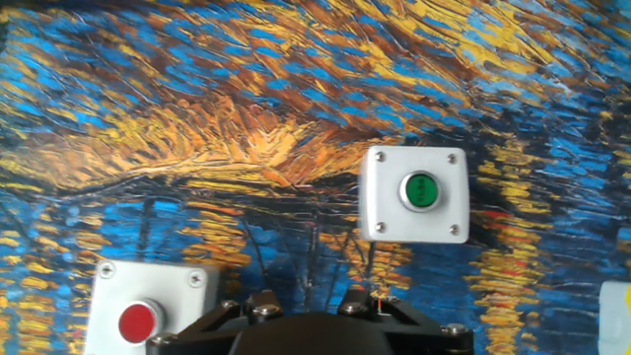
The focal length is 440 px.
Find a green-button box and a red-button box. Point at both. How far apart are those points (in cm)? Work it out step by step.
Green-button box: at (412, 193), depth ≈ 31.4 cm
Red-button box: at (149, 310), depth ≈ 28.4 cm
Difference across the image ≈ 18.8 cm
Depth difference = 31.4 - 28.4 = 3.0 cm
Total distance = √(difference across the image² + depth difference²) = √(18.8² + 3.0²) = 19.0 cm
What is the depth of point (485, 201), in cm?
39.7
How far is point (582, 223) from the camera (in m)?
0.396
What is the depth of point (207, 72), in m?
0.411
